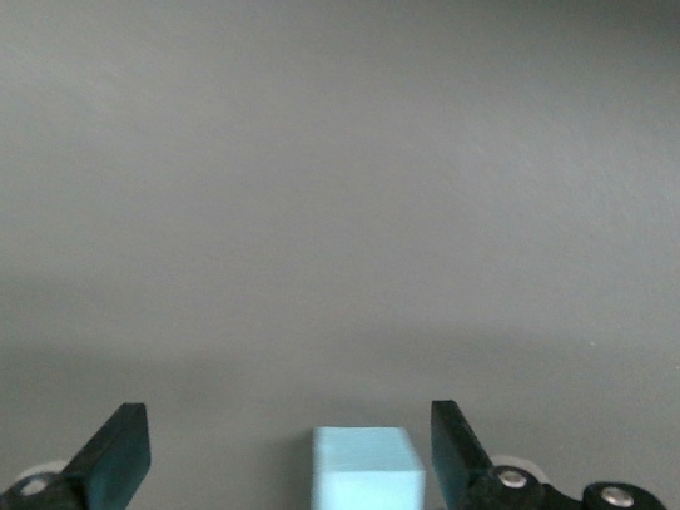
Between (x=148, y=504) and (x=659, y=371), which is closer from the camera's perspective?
(x=148, y=504)

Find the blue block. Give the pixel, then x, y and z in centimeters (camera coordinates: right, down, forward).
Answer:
(368, 485), at (1.7, 13.7, 29.0)

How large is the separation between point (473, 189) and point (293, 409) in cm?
19.7

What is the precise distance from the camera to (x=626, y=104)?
0.339 metres

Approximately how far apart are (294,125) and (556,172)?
0.601 ft

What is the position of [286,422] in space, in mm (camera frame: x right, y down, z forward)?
(-38, 118, 340)

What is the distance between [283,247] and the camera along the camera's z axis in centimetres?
32.7

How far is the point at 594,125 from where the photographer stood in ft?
1.112

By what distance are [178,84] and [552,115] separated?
0.829 feet

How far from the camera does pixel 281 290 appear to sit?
0.330 meters

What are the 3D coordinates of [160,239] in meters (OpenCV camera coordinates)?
(-0.120, -0.010, 0.319)

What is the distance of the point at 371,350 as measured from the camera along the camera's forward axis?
340 millimetres

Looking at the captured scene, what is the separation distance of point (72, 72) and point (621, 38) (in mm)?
367

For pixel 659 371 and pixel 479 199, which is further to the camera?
pixel 659 371

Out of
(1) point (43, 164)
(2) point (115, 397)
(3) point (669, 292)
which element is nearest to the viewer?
(1) point (43, 164)

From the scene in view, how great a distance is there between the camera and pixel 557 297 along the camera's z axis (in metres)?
0.350

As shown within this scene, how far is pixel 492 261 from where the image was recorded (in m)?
0.342

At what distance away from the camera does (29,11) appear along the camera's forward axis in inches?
11.67
